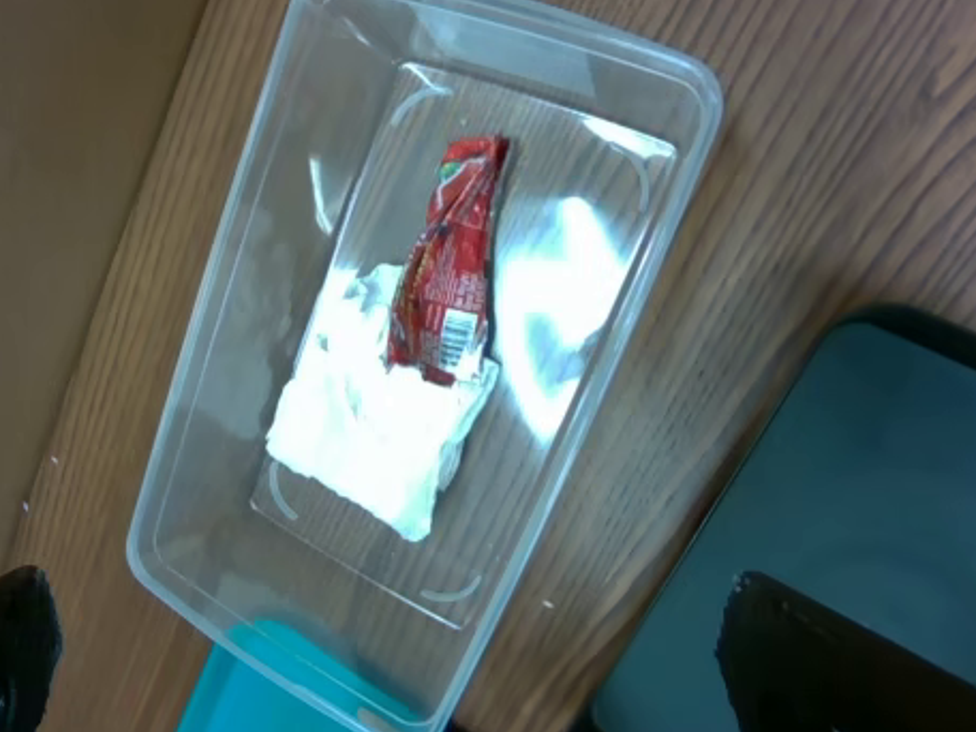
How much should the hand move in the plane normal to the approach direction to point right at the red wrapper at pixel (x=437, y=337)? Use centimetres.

2.5 cm right, 7.0 cm down.

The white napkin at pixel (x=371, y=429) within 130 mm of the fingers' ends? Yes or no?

No.

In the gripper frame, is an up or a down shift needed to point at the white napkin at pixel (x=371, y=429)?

Down.

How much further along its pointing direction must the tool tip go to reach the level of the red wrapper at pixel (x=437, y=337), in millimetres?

256 mm.

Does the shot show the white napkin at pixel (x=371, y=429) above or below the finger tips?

Above.

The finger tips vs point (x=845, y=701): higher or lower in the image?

Higher.

